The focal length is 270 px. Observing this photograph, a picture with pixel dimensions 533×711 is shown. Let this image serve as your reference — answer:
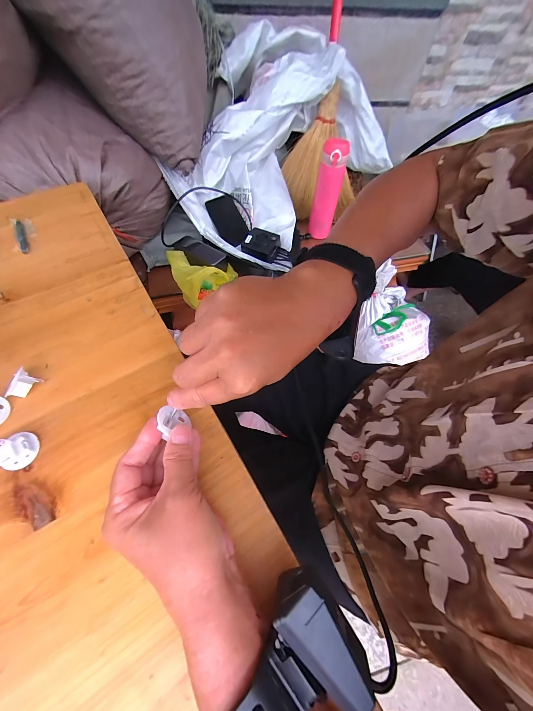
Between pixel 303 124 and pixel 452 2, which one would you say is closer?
pixel 303 124

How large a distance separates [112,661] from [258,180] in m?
0.86

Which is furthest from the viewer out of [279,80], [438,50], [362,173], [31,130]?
[438,50]

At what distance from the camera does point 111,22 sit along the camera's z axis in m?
0.44

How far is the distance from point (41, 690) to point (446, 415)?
367mm

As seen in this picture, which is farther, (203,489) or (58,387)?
(58,387)

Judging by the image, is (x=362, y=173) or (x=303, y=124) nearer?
(x=303, y=124)

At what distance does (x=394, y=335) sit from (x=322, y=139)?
0.61 m

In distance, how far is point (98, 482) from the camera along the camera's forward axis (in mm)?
244

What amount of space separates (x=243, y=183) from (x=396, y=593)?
0.84 metres

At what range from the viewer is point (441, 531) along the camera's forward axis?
218 millimetres

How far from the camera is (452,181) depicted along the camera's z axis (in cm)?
23.8

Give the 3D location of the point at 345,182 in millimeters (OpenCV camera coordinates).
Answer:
(235, -510, 790)

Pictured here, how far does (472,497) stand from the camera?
0.18 meters

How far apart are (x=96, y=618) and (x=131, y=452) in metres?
0.12

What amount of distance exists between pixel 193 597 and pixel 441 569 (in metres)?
0.19

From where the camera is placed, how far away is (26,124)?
47.5 cm

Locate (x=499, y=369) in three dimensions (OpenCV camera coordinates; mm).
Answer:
(180, 11, 206)

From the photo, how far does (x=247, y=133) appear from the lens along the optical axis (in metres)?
0.67

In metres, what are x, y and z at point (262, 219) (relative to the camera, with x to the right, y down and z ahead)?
(-0.010, -0.368, 0.723)

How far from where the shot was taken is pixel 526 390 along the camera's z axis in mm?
187

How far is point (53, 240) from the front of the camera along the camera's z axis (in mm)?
393

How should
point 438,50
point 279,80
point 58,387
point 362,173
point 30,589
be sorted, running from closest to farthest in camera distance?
point 30,589
point 58,387
point 279,80
point 362,173
point 438,50
